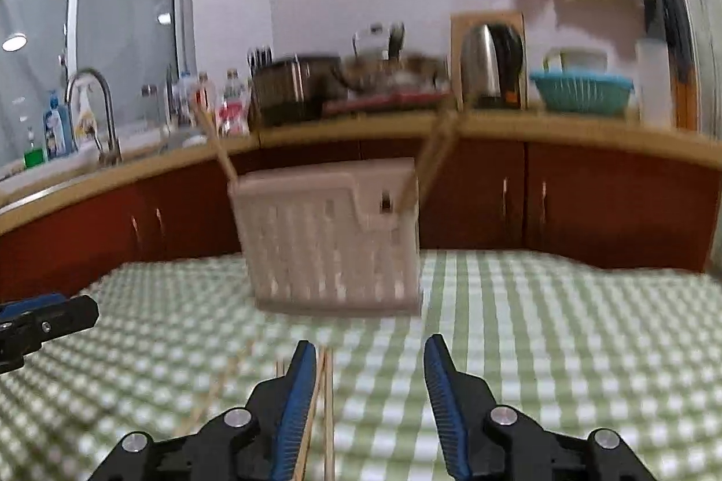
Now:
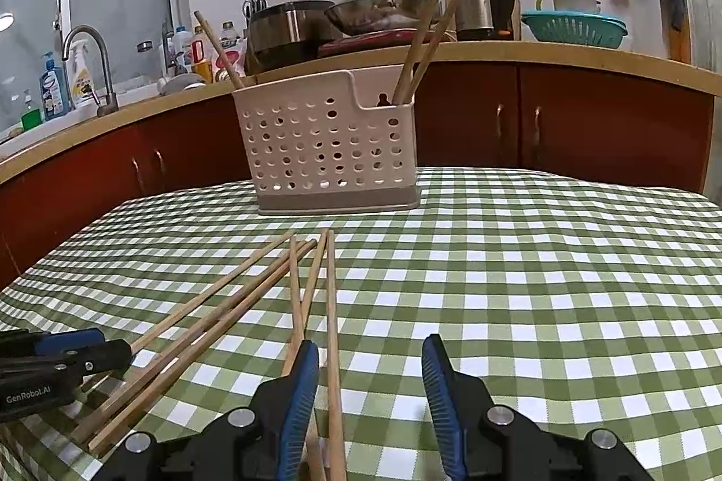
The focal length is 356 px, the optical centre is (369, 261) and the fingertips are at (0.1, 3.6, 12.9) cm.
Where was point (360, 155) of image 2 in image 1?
[360, 262]
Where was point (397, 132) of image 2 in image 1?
[399, 239]
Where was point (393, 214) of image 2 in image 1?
[393, 324]
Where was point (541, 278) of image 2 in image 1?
[534, 390]
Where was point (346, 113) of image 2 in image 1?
[346, 215]
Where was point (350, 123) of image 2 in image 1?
[350, 227]
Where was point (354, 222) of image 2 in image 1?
[353, 334]
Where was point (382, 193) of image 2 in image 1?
[382, 301]
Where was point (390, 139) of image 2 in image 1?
[392, 246]
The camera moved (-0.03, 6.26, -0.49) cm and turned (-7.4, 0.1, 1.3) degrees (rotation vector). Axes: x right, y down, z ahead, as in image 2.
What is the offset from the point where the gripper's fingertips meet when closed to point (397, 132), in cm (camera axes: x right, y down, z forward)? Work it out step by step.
Match in image 1: (399, 239)
Lens distortion: too large to triangulate
Estimated depth ≈ 32.6 cm
Right of the camera ≈ 2.7 cm
Down from the camera ≈ -12.5 cm
Offset = (right, down, depth) - fingertips = (2.7, -12.5, 32.6) - (0.1, 3.6, 12.9) = (2.6, -16.1, 19.7) cm
If I closed now, would that point be between the fingertips? no
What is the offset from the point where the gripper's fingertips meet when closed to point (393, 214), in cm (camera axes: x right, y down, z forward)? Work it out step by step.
Match in image 1: (393, 324)
Lens distortion: small
Corrected for the turn = (393, 324) rotated by (7.4, -0.1, -1.3) degrees = (393, 277)
Parallax in y = 277 - 214 = 63 px
Pixels from centre = 277 - 261 = 16 px
Depth = (focal length * move down - pixels from centre * move ahead) / parallax = (356 * 6.26 - 16 * (-0.49)) / 63 = (2228.56 - (-7.84)) / 63 = 2236.4 / 63 = 35.5 cm
Right of the camera = (x - centre x) * depth / focal length = (393 - 369) * 35.5 / 356 = 2.4 cm
Down from the camera = (y - centre y) * depth / focal length = (214 - 261) * 35.5 / 356 = -4.7 cm
Offset = (right, down, depth) - fingertips = (2.4, -4.7, 35.5) - (0.1, 3.6, 12.9) = (2.3, -8.3, 22.6) cm
If I closed now, would that point be between the fingertips? no
